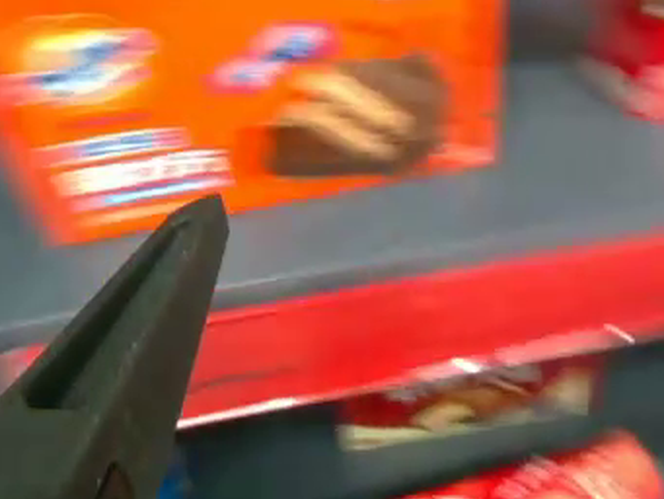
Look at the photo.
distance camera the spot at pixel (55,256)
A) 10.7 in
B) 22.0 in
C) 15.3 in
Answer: A
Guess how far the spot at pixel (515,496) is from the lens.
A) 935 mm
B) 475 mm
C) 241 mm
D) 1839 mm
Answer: B
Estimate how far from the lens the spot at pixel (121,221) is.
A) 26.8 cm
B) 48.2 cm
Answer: A
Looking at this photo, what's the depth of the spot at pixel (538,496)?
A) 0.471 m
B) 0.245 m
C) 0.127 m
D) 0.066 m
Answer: A
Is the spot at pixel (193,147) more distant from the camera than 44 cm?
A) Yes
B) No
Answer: B
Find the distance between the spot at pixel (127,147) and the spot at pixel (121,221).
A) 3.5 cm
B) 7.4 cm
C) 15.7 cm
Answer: A
